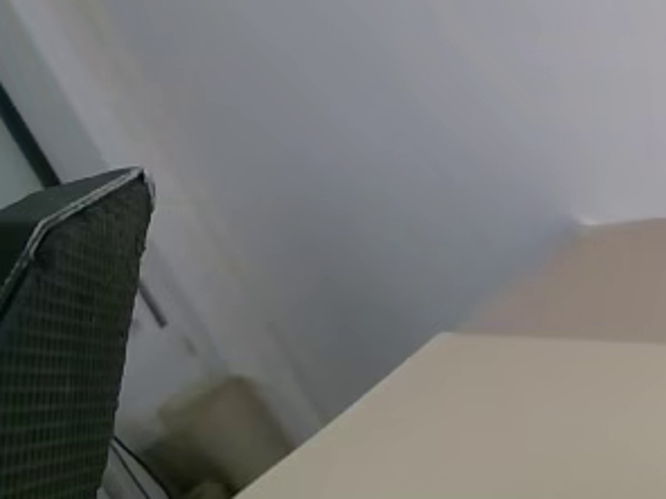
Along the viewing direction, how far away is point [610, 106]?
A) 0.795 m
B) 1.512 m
A) 0.795 m
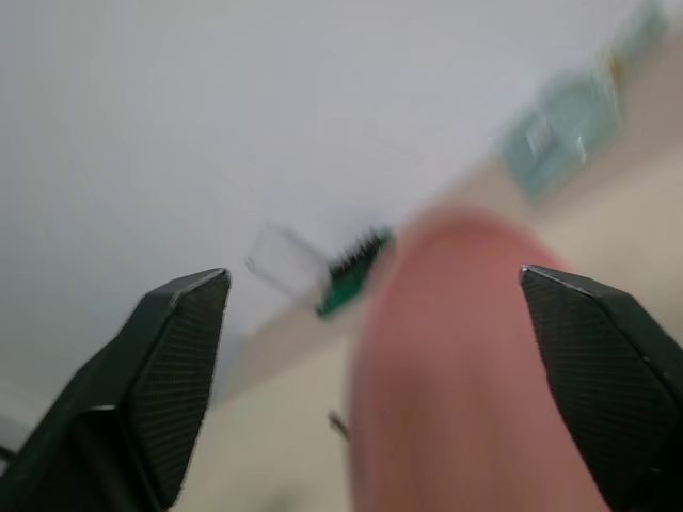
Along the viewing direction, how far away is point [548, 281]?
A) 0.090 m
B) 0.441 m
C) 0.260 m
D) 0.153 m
A) 0.090 m
